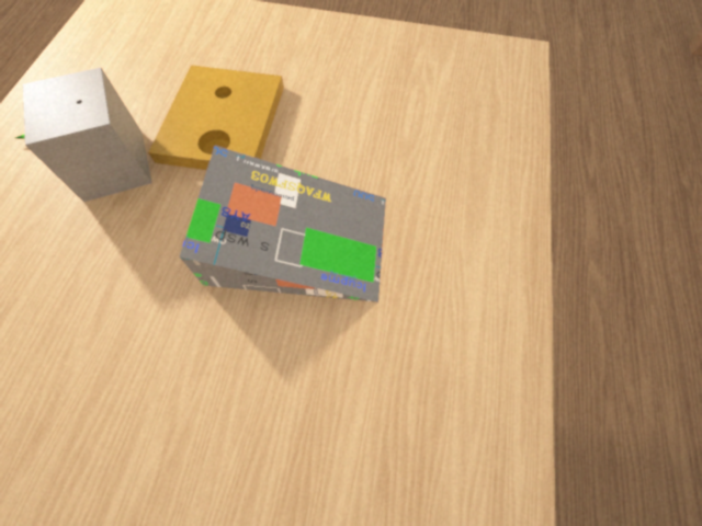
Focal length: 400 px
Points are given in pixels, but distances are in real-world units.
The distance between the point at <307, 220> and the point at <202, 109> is 18.2 centimeters.
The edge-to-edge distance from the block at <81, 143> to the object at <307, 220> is 7.7 centimeters.
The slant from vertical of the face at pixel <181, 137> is 90 degrees.
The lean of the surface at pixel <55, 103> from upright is 90 degrees.
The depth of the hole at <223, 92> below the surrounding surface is 1.0 centimeters.
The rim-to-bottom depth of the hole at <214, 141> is 1.3 centimeters.
